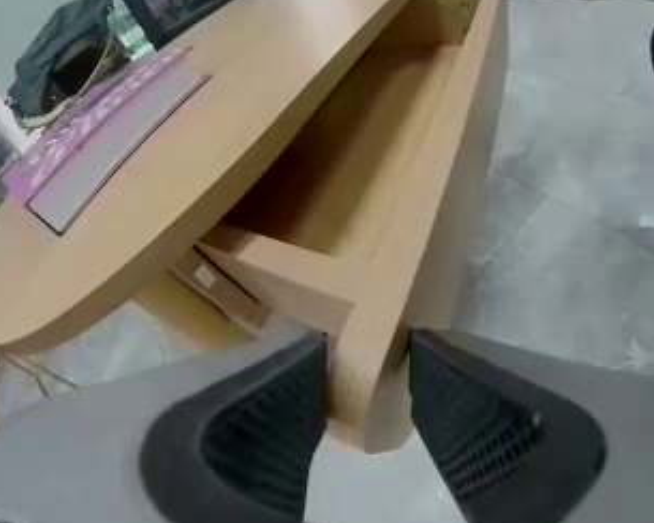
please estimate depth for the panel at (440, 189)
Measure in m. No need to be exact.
0.11 m
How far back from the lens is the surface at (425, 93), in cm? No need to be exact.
28 cm
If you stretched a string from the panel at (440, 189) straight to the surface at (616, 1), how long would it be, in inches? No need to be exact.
60 in
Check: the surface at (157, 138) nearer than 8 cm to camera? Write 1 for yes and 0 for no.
0
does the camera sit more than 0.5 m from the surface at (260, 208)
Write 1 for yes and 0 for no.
0
